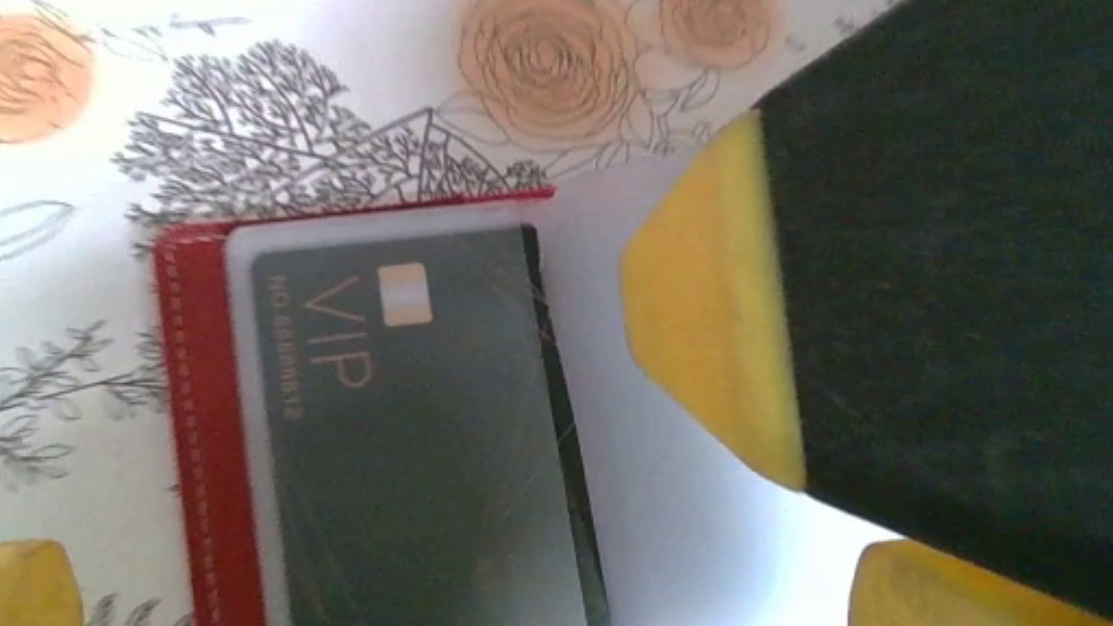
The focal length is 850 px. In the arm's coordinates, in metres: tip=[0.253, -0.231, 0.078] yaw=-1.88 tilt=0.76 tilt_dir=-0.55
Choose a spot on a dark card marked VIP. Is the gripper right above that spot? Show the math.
Dark card marked VIP: at (431, 505)
Where the gripper would land: (427, 551)
Offset right in the picture ≈ 0.001 m
Offset up in the picture ≈ 0.008 m
Picture right, in the arm's axes = (cos(yaw), sin(yaw)) = (cos(-1.88), sin(-1.88)) = (-0.304, -0.953)
Picture up, in the arm's axes = (-sin(yaw), cos(yaw)) = (0.953, -0.304)
Move = offset right * picture right + offset up * picture up = 0.001 * (-0.304, -0.953) + 0.008 * (0.953, -0.304) = (0.007, -0.003) m
Target = tip + move = (0.253, -0.231) + (0.007, -0.003) = (0.260, -0.234) m
Length of the move = sqrt(0.007^2 + (-0.003)^2) = 0.008 m
Lined up (within 0.02 m)? 0.008 < 0.02, so yes
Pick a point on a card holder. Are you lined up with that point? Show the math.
Card holder: at (190, 481)
Where the gripper would land: (427, 551)
Offset right in the picture ≈ -0.040 m
Offset up in the picture ≈ 0.013 m
Picture right, in the arm's axes = (cos(yaw), sin(yaw)) = (cos(-1.88), sin(-1.88)) = (-0.304, -0.953)
Picture up, in the arm's axes = (-sin(yaw), cos(yaw)) = (0.953, -0.304)
Move = offset right * picture right + offset up * picture up = -0.040 * (-0.304, -0.953) + 0.013 * (0.953, -0.304) = (0.025, 0.034) m
Target = tip + move = (0.253, -0.231) + (0.025, 0.034) = (0.278, -0.197) m
Length of the move = sqrt(0.025^2 + 0.034^2) = 0.042 m
Lined up (within 0.02 m)? 0.042 >= 0.02, so no
